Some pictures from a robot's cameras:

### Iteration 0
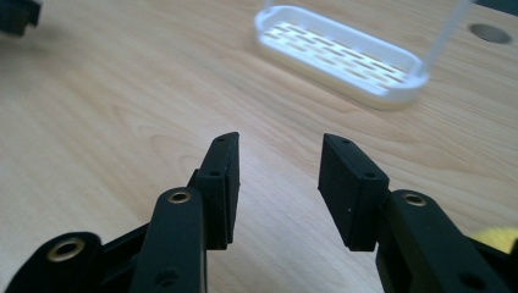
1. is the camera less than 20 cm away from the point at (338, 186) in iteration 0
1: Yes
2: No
1
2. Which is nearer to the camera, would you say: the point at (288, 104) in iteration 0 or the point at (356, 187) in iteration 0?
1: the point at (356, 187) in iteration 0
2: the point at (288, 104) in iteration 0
1

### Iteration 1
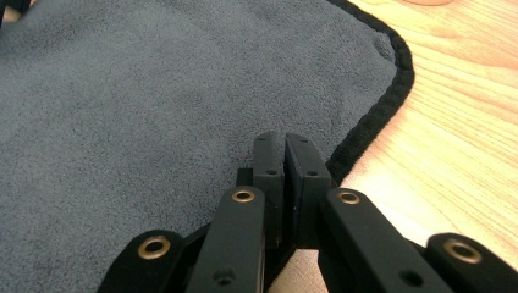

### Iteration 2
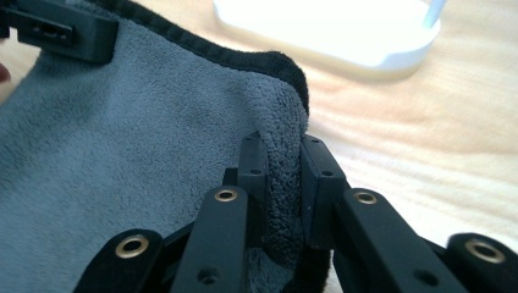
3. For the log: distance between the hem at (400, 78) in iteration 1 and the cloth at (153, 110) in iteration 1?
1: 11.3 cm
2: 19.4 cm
1
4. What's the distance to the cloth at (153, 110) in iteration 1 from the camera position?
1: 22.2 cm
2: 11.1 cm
2
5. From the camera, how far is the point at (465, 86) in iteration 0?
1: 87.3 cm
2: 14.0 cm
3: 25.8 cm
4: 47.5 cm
3
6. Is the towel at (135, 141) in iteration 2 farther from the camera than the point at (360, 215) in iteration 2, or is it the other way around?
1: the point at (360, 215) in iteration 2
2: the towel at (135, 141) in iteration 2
2
